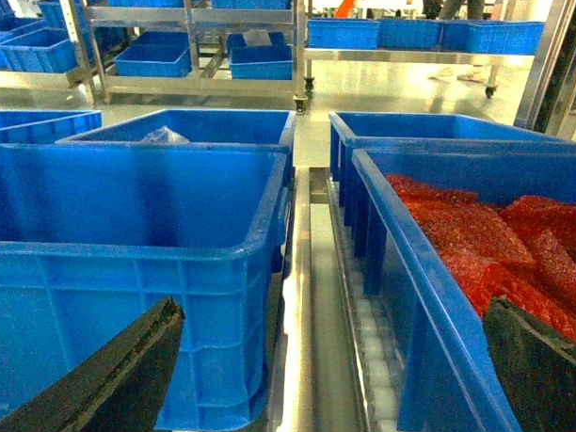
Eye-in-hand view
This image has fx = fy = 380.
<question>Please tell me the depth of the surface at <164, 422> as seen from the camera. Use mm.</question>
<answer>295 millimeters</answer>
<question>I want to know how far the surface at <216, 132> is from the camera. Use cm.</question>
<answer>100.3 centimeters</answer>
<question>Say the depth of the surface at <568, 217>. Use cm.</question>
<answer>45.0 centimeters</answer>
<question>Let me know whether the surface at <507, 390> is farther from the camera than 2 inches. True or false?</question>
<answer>True</answer>
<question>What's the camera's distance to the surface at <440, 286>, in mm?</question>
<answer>202 millimeters</answer>
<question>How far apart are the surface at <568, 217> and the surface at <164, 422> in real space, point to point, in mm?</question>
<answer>494 millimeters</answer>
